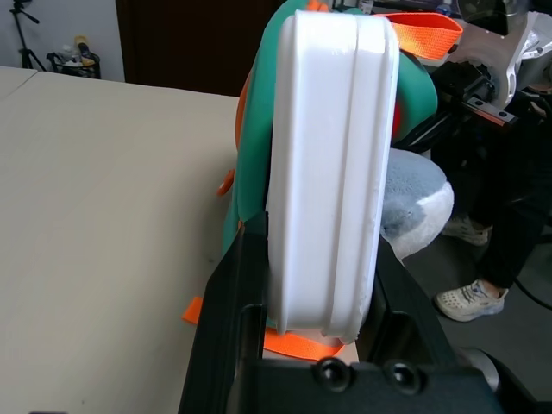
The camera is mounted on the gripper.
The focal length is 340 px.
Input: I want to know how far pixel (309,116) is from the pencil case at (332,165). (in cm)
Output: approximately 1.3 centimetres
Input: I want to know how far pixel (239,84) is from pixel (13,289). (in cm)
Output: approximately 158.9 centimetres
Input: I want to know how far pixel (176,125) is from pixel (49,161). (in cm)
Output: approximately 20.7 centimetres
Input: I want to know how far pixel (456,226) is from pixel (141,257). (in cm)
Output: approximately 154.2 centimetres
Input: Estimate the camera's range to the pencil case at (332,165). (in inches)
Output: approximately 3.2 inches
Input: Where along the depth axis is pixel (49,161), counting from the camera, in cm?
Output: approximately 48.6 centimetres
